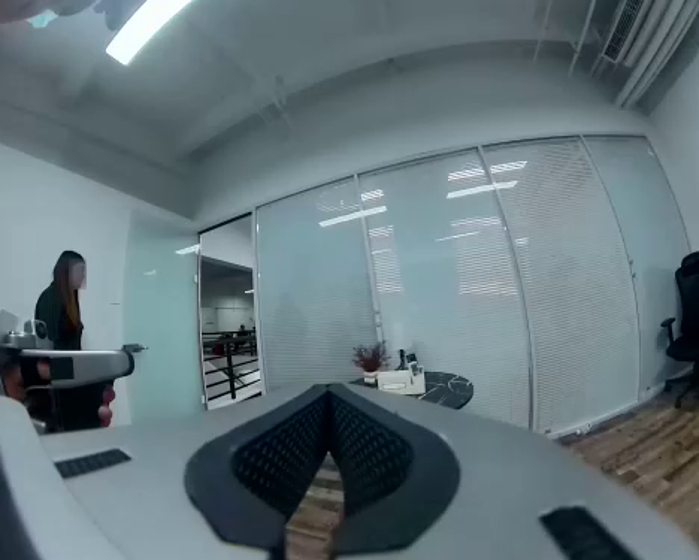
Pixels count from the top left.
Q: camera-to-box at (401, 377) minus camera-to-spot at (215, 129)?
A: -0.82 meters
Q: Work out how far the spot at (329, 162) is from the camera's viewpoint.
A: 1.96 meters
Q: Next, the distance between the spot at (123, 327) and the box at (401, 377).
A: 2.23 meters
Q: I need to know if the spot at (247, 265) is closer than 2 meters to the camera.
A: No
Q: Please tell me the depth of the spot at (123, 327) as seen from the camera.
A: 1.39 meters
